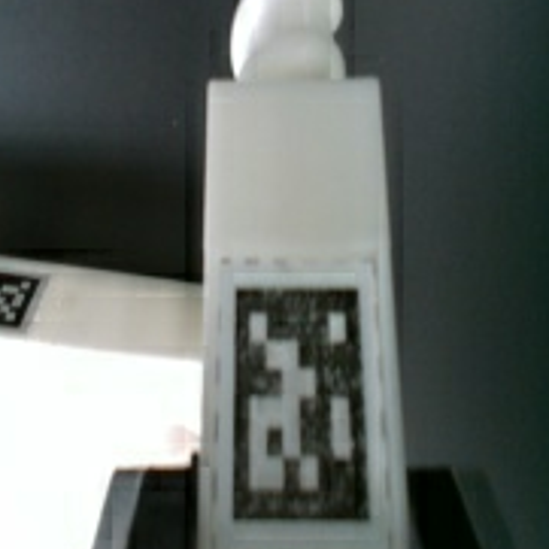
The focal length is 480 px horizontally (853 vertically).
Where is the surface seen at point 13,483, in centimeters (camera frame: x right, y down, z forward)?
(-9.6, 4.3, 17.7)

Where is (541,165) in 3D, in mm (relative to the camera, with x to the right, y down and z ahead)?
(96, -22, 175)

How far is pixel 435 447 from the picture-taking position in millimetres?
198

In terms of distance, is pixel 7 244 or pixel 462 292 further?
pixel 462 292

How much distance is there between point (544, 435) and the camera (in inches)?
8.02

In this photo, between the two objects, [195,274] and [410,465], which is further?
[410,465]

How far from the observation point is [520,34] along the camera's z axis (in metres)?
0.163

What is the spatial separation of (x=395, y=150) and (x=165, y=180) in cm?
8.0

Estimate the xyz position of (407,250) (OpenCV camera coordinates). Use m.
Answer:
(0.049, -0.005, 0.176)

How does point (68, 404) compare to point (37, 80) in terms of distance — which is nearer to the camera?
point (37, 80)

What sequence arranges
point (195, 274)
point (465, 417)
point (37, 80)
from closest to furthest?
point (37, 80) → point (195, 274) → point (465, 417)

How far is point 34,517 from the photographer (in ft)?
0.593

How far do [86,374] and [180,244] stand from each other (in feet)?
0.135

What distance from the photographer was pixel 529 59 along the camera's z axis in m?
0.165

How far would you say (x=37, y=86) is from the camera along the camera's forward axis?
148 millimetres

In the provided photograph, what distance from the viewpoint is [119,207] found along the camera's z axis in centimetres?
16.0

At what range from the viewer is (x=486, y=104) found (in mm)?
167

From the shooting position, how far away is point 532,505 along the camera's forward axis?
212mm

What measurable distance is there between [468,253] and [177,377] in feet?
0.360

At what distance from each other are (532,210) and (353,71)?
76mm

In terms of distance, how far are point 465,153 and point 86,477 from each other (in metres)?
0.153

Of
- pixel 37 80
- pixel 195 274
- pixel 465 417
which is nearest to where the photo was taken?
pixel 37 80

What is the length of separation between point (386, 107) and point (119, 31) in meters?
0.089
